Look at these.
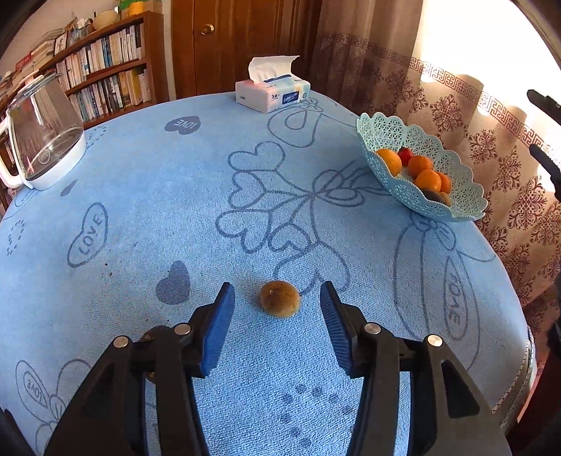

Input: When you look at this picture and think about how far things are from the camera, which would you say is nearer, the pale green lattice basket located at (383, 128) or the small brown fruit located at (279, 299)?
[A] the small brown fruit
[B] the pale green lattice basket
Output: A
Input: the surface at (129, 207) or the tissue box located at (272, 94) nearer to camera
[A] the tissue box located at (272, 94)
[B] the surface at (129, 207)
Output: B
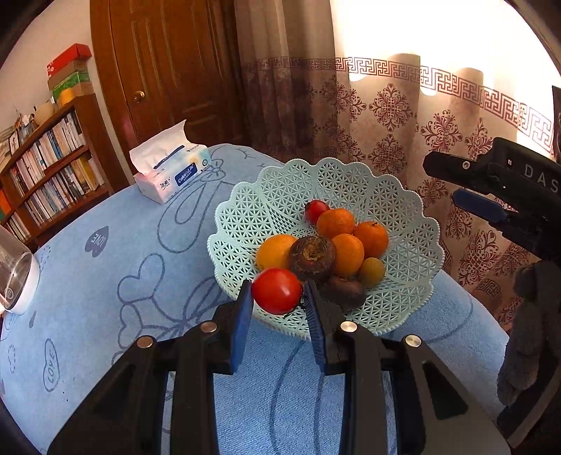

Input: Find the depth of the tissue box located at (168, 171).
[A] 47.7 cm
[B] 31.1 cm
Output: B
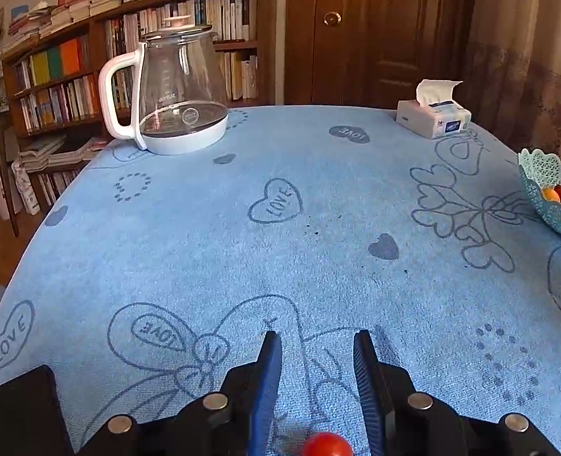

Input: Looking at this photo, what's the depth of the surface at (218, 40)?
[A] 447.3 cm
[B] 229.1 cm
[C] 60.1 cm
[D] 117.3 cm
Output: D
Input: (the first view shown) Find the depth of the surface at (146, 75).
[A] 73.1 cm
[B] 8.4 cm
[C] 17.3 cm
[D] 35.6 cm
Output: A
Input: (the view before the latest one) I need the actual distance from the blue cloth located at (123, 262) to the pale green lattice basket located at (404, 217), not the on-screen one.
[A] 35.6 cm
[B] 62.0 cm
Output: A
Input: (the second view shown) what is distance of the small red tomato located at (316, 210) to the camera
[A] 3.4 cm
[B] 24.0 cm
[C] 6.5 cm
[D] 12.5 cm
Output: B
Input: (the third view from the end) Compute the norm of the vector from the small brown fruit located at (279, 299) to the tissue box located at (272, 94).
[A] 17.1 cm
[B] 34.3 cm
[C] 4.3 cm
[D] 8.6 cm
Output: B
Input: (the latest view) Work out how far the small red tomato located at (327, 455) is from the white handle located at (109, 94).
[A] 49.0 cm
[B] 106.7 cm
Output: A
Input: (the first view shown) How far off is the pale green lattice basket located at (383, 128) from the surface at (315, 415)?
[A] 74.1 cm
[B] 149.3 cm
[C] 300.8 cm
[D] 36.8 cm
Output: D
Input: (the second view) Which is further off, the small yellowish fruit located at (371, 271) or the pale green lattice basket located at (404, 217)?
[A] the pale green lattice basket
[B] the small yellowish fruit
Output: A
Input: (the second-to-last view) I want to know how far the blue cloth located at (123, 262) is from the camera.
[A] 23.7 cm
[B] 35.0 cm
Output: A
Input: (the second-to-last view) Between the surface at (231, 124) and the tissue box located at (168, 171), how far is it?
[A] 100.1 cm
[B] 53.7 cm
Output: A
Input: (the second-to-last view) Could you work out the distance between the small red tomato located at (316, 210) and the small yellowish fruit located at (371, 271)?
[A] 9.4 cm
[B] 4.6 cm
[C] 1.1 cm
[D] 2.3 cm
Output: A
